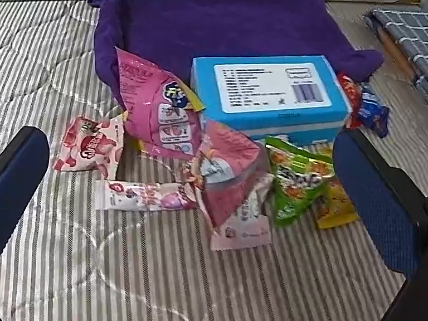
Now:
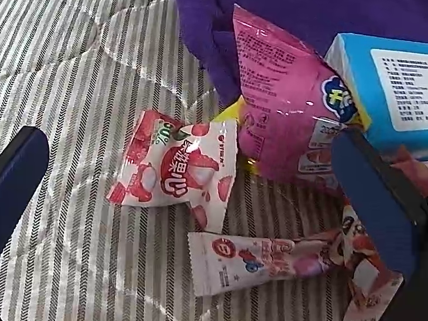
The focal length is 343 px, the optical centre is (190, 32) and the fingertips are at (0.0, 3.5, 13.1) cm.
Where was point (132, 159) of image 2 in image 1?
[67, 144]
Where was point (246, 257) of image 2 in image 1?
[129, 193]
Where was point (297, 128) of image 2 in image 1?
[149, 112]
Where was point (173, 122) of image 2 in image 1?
[91, 122]
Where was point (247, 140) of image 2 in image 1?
[129, 125]
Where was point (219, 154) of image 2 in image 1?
[115, 136]
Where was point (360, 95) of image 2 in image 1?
[201, 92]
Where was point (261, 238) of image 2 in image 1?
[141, 183]
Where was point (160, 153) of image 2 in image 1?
[81, 137]
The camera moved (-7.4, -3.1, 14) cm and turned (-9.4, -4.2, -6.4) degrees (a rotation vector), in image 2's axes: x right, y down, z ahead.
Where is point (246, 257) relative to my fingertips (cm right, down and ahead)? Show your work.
Same point in image 1: (129, 193)
Lens distortion: too large to triangulate
Estimated depth ~ 14.8 cm
Right of the camera ~ 2.9 cm
Down from the camera ~ 11.7 cm
Offset = (right, down, depth) - fingertips = (2.9, 11.7, 14.8) - (0.0, 3.5, 13.1) = (2.9, 8.2, 1.7) cm
Between the fingers? no
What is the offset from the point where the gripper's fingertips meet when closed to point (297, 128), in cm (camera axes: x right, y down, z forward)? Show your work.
Same point in image 1: (149, 112)
Lens distortion: too large to triangulate
Estimated depth ~ 16.3 cm
Right of the camera ~ 5.4 cm
Down from the camera ~ 4.9 cm
Offset = (right, down, depth) - fingertips = (5.4, 4.9, 16.3) - (0.0, 3.5, 13.1) = (5.4, 1.4, 3.2) cm
Between the fingers? no
